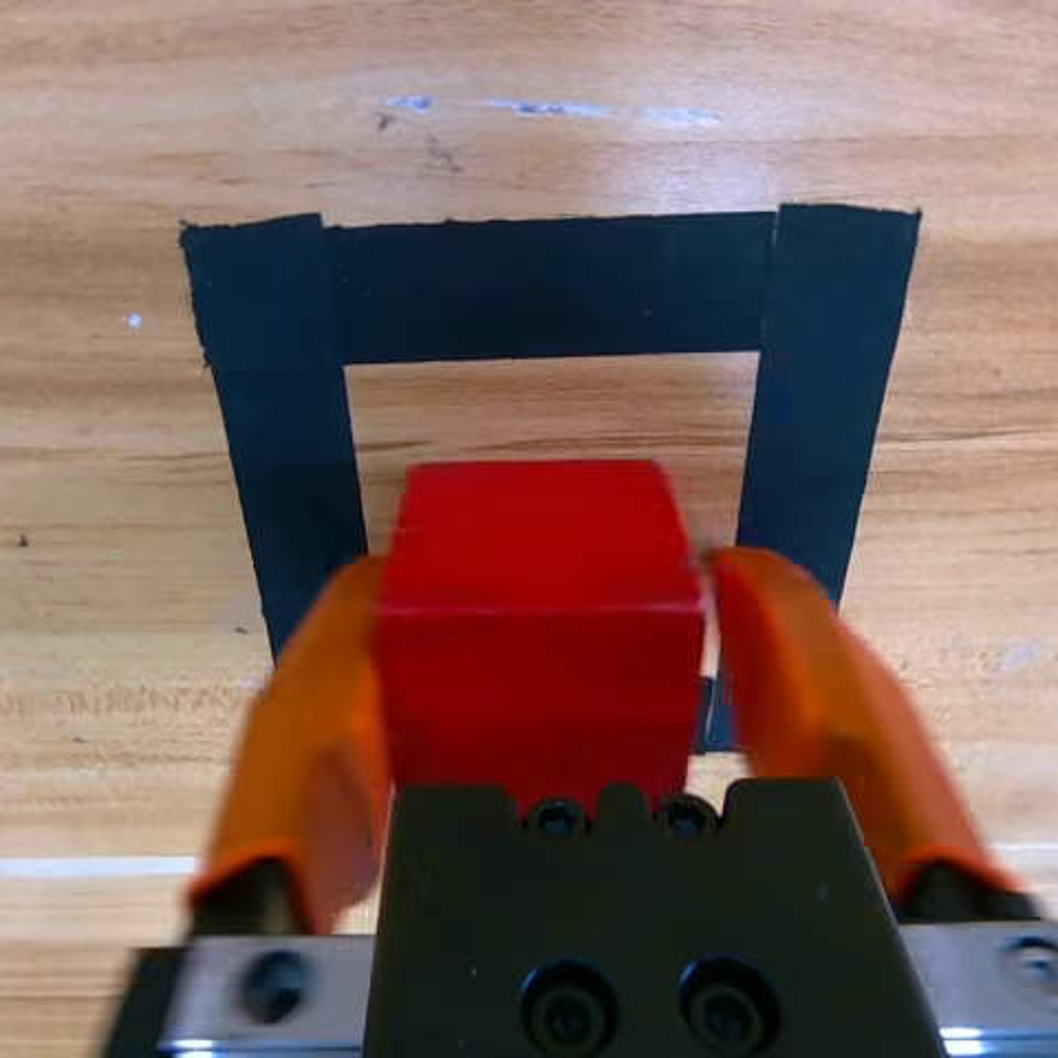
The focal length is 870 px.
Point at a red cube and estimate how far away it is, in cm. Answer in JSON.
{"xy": [541, 594], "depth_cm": 10.4}
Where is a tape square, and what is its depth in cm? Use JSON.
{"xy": [558, 287], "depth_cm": 12.4}
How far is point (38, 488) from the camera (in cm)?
14.1
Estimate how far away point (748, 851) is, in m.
0.072
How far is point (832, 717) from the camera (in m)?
0.096
